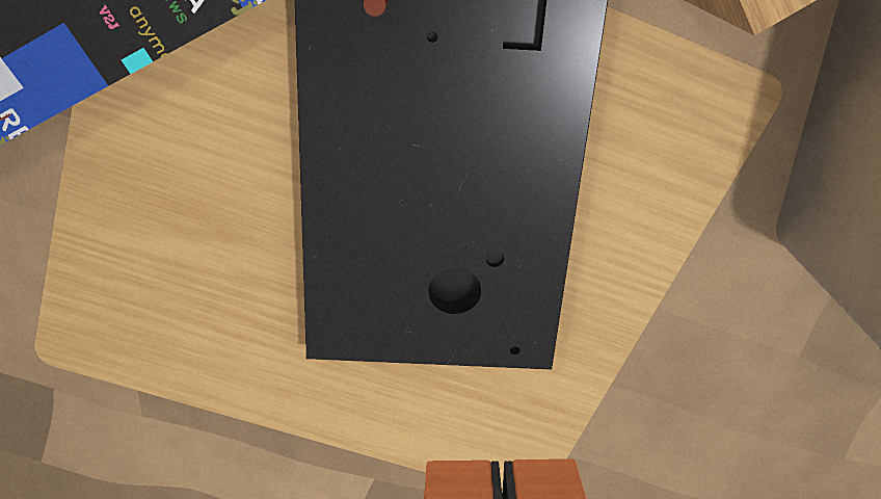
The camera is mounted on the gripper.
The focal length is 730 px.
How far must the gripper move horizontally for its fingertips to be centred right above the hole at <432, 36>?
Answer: about 2.9 cm
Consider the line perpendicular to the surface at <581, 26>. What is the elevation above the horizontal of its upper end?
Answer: about 90 deg
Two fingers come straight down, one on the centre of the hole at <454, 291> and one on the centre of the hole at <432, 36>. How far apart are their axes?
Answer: about 12.2 cm
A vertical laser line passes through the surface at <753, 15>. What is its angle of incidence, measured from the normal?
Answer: about 1 deg
